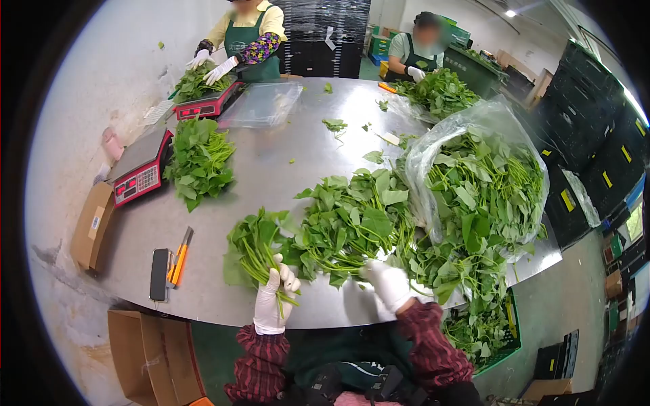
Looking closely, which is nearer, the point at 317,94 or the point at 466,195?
the point at 466,195

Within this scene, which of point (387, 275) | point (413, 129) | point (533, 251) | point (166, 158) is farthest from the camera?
point (413, 129)

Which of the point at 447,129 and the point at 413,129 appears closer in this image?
the point at 447,129

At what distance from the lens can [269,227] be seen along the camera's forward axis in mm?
352

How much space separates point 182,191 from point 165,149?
33.9 centimetres

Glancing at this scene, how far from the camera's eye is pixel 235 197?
625 mm

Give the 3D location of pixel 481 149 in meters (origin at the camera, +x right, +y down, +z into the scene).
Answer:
(0.384, -0.179, 0.468)

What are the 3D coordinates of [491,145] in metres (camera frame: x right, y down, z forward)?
(0.449, -0.207, 0.487)

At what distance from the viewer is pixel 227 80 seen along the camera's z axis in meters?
0.790

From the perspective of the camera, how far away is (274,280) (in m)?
0.322

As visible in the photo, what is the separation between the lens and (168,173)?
581 mm

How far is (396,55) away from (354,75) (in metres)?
1.256

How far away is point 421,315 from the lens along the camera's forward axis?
1.076 ft

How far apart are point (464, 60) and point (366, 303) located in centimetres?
284.7

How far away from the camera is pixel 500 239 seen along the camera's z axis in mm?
502

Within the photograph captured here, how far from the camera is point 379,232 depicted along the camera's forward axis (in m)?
0.534

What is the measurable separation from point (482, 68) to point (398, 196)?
251.4 cm

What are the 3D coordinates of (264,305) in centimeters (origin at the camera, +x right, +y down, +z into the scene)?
(-13.6, 15.8, 31.4)

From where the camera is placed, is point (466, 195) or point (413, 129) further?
point (413, 129)

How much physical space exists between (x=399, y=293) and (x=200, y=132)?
0.727m

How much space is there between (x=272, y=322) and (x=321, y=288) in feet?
0.615

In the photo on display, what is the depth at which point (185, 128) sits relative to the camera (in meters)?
0.490

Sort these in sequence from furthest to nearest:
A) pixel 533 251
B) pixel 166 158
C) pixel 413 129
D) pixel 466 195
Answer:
pixel 413 129 → pixel 166 158 → pixel 533 251 → pixel 466 195
